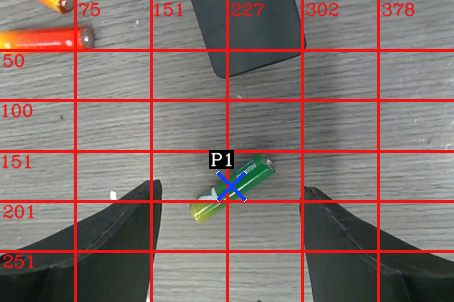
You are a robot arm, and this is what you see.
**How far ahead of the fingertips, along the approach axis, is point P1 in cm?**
0.8

